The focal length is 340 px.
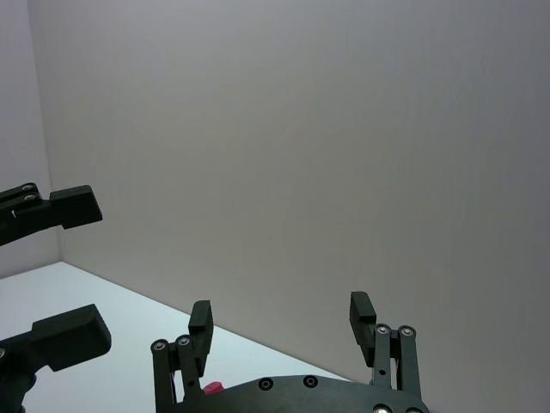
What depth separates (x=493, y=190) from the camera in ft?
1.28

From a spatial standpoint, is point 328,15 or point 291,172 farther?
point 291,172

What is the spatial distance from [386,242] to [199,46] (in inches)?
16.50

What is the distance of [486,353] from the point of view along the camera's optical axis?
0.42 meters

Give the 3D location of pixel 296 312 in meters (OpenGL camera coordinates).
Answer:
(0.033, -0.171, -0.545)

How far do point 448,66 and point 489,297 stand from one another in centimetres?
28.2

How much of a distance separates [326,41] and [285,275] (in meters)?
0.35

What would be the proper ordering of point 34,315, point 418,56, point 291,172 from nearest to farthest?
point 418,56 → point 291,172 → point 34,315

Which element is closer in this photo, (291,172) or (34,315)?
(291,172)

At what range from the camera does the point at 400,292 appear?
1.508 ft

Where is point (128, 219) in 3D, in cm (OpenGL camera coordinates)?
(-31.3, -2.8, -71.1)

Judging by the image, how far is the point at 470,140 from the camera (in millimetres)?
396

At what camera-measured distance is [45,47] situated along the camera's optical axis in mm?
724

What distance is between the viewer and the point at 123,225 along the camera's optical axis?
0.72 m

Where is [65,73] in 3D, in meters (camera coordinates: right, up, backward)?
(-0.447, 0.282, -0.708)

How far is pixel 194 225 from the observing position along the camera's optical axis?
0.63 meters

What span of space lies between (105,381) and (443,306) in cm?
49.4

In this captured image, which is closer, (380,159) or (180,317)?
(380,159)

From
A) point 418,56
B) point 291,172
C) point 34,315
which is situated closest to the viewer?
point 418,56

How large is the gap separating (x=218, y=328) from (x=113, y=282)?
11.90 inches

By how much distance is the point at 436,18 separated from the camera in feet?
1.29

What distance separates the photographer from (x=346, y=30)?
441 millimetres

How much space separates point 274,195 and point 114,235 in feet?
1.36
